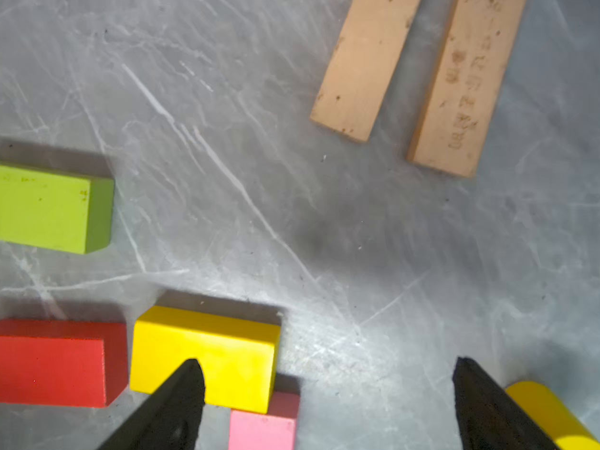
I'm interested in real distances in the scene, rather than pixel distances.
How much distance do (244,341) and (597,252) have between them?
157mm

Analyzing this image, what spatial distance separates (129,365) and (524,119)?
8.26 inches

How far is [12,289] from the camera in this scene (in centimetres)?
17.0

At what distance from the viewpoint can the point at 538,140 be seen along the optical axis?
0.126 meters

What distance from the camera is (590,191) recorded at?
0.127 meters

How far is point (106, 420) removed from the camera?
175 mm

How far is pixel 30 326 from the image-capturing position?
16.4 cm

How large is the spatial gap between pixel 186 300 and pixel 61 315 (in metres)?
0.062

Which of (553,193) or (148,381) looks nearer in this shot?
(553,193)

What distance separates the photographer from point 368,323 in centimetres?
14.9

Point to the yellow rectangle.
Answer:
[205,353]

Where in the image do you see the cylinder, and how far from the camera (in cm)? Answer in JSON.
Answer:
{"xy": [569, 431], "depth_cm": 11.7}

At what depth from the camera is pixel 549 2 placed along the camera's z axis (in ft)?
0.382

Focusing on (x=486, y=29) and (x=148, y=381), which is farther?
(x=148, y=381)

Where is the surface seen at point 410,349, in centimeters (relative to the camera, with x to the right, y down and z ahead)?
(5.1, 5.3, 14.9)

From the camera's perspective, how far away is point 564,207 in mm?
129

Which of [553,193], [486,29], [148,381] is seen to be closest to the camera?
[486,29]

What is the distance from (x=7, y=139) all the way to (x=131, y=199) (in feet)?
0.205

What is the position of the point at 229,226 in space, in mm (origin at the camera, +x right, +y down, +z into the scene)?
(-31, 0, 150)
